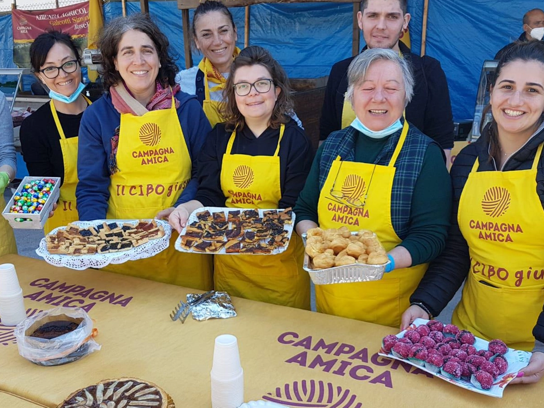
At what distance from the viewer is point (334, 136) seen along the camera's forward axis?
231cm

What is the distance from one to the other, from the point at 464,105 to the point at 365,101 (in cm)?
524

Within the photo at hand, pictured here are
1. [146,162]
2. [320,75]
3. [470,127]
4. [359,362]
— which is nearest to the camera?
[359,362]

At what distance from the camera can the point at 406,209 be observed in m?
2.05

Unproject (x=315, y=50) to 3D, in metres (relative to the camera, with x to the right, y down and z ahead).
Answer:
(0.67, -2.38, 7.43)

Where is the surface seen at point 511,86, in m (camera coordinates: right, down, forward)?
(0.89, -0.44, 1.78)

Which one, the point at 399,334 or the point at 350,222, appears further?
the point at 350,222

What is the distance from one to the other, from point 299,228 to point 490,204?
2.72 ft

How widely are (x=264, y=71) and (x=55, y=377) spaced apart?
5.50 feet

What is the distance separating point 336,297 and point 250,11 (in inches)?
262

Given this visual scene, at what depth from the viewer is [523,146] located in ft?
5.83

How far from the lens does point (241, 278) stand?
2.63 metres

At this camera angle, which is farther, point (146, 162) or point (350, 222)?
point (146, 162)

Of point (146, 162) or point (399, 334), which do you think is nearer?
point (399, 334)

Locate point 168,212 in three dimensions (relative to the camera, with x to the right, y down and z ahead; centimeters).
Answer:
(-56, 5, 262)

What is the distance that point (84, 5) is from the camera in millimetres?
9638

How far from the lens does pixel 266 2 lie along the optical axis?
20.3ft

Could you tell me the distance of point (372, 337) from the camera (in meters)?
1.80

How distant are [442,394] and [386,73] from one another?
1.28 metres

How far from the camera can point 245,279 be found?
263 centimetres

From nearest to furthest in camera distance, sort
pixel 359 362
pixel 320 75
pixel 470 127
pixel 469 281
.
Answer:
pixel 359 362
pixel 469 281
pixel 470 127
pixel 320 75

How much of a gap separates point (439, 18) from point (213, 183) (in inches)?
209

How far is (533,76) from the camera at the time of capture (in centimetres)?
175
